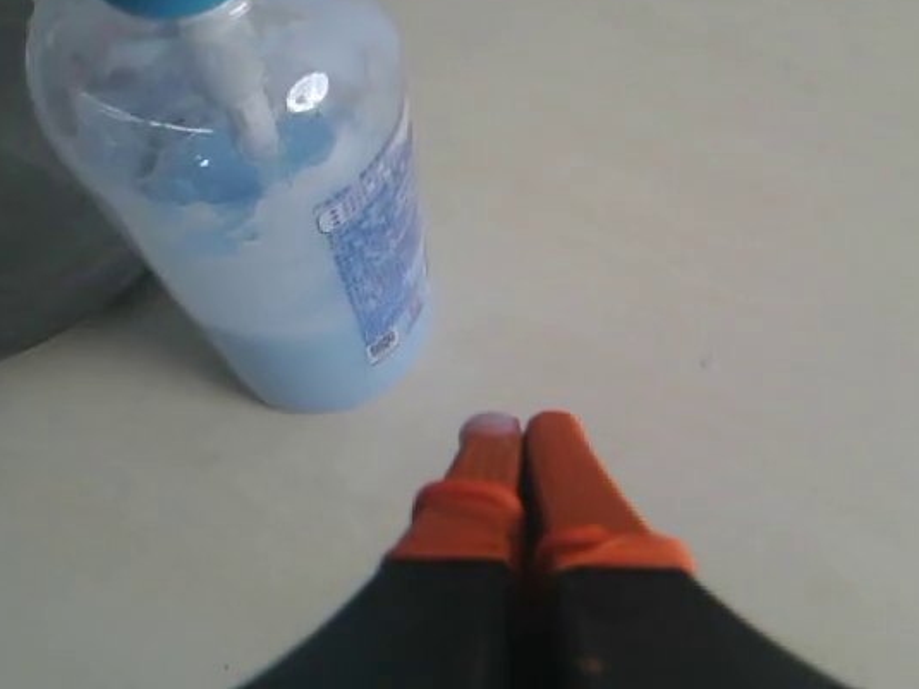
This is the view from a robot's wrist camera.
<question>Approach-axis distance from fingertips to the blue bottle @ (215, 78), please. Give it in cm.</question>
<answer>Around 8.0 cm</answer>
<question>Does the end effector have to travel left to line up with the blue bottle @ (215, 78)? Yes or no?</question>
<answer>Yes</answer>
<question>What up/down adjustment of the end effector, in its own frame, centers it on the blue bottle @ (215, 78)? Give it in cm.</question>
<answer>4.4 cm up</answer>
